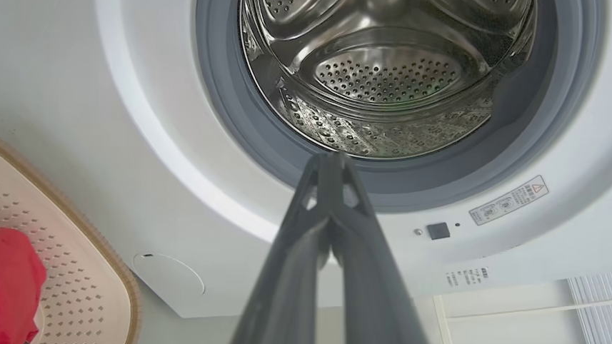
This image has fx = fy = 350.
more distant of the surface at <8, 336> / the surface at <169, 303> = the surface at <169, 303>
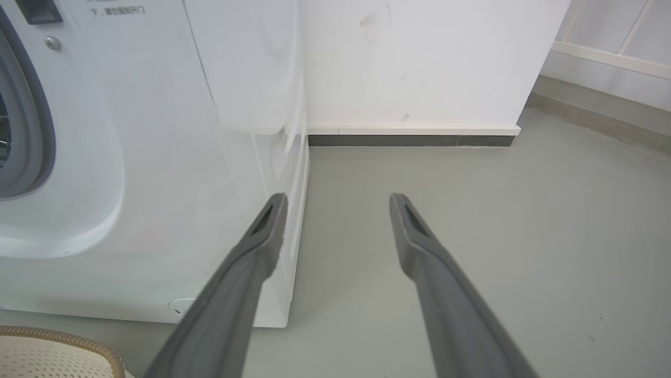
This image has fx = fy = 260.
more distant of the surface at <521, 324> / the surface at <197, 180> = the surface at <521, 324>
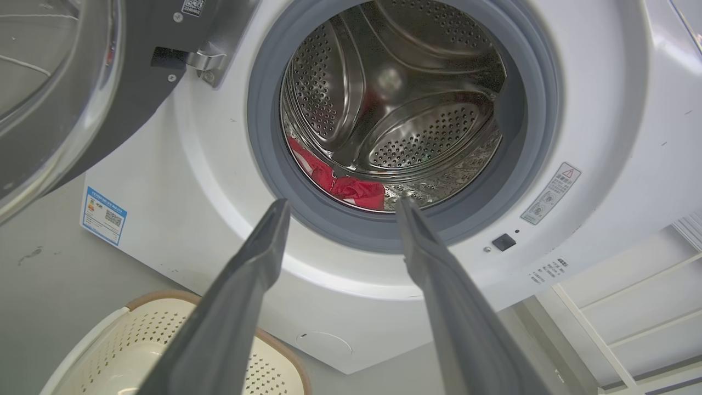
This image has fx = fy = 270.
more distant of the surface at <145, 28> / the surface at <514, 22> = the surface at <514, 22>
